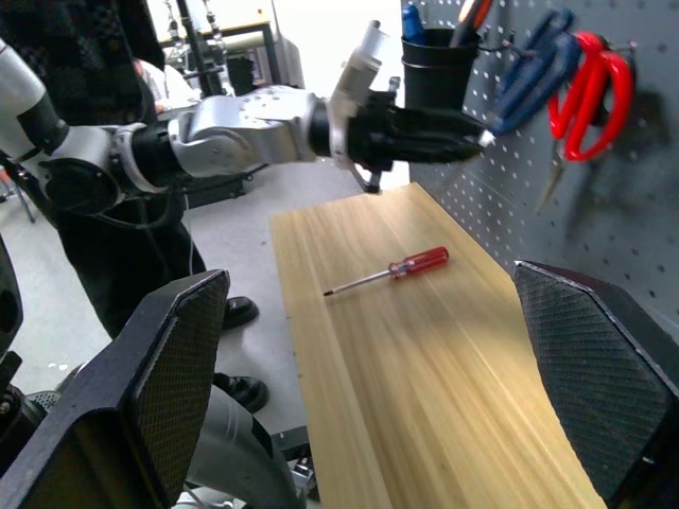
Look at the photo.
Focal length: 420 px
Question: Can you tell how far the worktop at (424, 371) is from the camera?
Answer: 433 millimetres from the camera.

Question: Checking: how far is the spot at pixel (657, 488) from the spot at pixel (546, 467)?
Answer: Straight line: 321 millimetres.

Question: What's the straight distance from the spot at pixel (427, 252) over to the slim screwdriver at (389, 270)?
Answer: It's about 59 millimetres.

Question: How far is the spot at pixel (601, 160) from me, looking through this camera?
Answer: It's roughly 330 millimetres from the lens.

